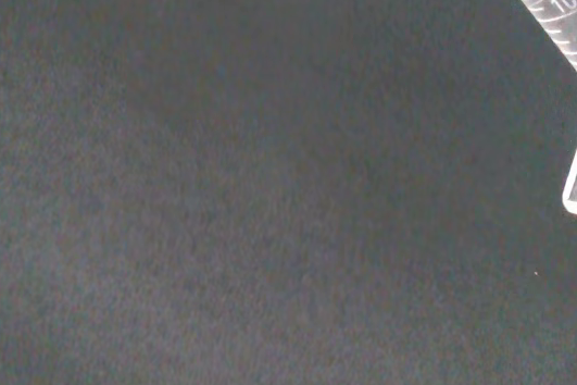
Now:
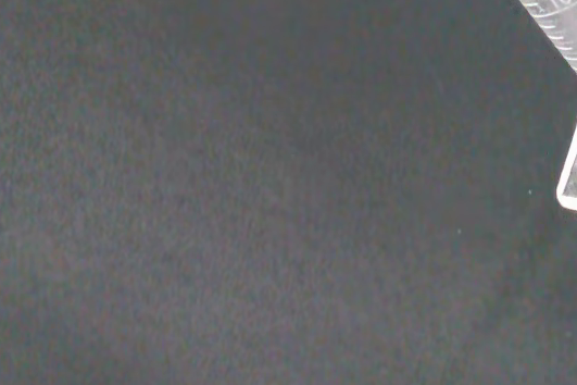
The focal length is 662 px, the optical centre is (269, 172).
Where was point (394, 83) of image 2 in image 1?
[457, 92]
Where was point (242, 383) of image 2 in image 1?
out of view
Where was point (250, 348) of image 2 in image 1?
out of view
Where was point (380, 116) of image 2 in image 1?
[440, 130]
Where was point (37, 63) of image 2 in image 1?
[64, 59]
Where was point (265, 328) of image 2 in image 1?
[298, 377]
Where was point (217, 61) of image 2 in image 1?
[257, 62]
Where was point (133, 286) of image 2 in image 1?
[149, 316]
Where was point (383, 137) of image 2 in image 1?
[442, 154]
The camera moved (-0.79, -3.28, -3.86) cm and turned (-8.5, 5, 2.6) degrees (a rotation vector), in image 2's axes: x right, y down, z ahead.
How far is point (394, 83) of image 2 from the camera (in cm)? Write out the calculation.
Same point in image 1: (457, 92)
Lens distortion: small
Corrected for the turn = (457, 92) rotated by (8.5, -5, -2.6) degrees = (394, -15)
Shift in y = -15 - 83 = -98 px
Pixels from centre = -15 - 172 = -187 px
Depth = (focal length * move down - pixels from centre * move ahead) / shift = (662 * (-3.28) - (-187) * (-3.86)) / (-98) = (-2171.36 - 721.82) / (-98) = -2893.18 / (-98) = 29.5 cm
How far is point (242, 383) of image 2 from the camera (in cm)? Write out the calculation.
Same point in image 1: out of view, so can't triangulate
Depth by eye ≈ 32.9 cm
